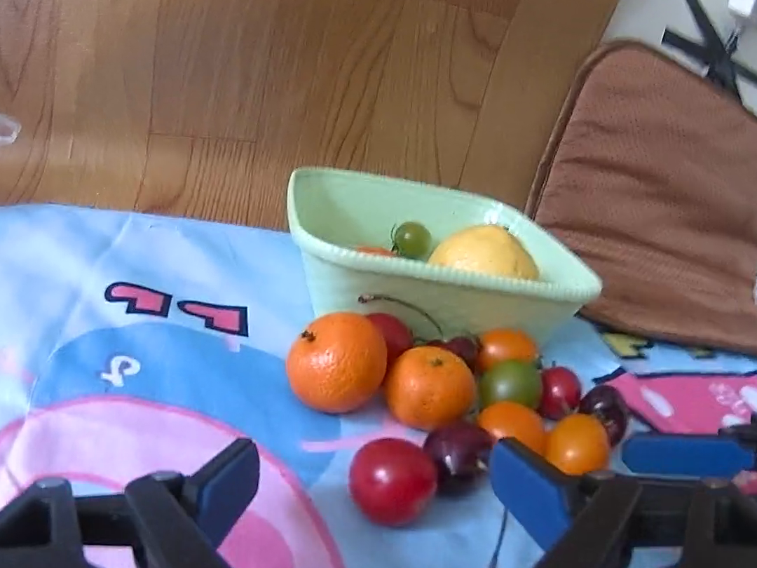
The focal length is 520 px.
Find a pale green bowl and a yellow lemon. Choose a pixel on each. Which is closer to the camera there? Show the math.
Pale green bowl: at (328, 273), depth ~ 23.3 cm
Yellow lemon: at (483, 254), depth ~ 26.1 cm
Compare the depths: 23.3 < 26.1
Closer to the camera: pale green bowl
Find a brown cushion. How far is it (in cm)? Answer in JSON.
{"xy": [657, 195], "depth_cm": 44.9}
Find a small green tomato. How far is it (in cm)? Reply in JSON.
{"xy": [412, 238], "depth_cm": 36.5}
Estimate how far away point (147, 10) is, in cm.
29.9
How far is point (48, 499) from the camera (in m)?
0.082
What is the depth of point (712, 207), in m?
0.466
